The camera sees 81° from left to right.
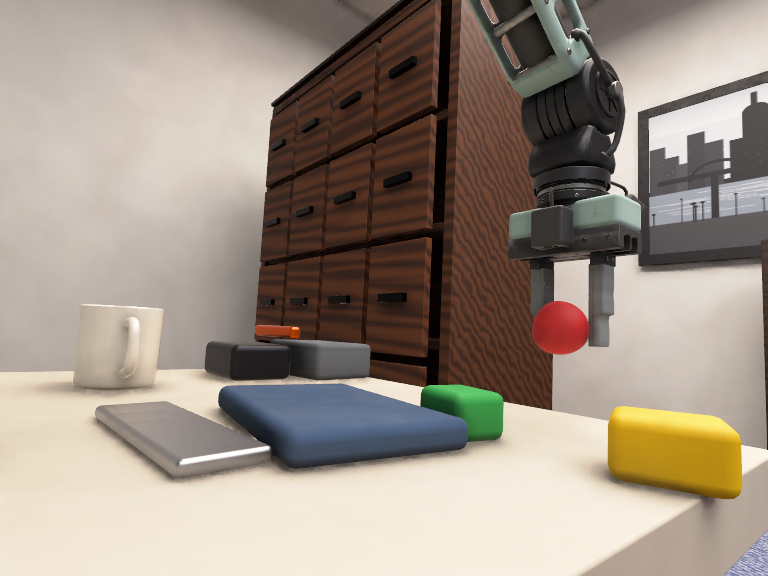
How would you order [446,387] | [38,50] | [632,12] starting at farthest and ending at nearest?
[632,12] > [38,50] > [446,387]

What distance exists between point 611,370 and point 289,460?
2644 millimetres

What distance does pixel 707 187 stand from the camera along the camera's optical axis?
7.258 ft

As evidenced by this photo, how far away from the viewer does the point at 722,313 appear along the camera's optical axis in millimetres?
2143

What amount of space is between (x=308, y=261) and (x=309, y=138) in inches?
18.85

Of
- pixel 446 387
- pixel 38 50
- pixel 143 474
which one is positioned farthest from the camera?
pixel 38 50

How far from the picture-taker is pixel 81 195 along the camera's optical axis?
197.0 centimetres

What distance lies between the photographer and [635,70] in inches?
101.07

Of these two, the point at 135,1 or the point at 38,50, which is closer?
the point at 38,50

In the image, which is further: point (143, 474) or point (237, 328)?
point (237, 328)

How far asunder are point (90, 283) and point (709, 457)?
2273mm

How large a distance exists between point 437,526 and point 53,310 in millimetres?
2210

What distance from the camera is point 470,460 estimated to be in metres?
0.284

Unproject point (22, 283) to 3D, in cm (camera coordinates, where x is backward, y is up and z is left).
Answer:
(-182.9, 1.8, 146.5)

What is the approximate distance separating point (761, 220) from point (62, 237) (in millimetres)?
3076

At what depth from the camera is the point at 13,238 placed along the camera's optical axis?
1817 millimetres

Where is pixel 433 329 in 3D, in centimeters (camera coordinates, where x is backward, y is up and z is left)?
(-178.9, -16.4, -19.6)

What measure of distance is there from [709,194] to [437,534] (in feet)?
8.597

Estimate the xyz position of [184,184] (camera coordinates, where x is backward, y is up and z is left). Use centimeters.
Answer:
(-224.6, 51.5, 99.3)

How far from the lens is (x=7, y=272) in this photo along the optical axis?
1.801m

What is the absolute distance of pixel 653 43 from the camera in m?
2.506

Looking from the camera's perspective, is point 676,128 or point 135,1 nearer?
point 135,1

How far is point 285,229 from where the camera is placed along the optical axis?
1791mm
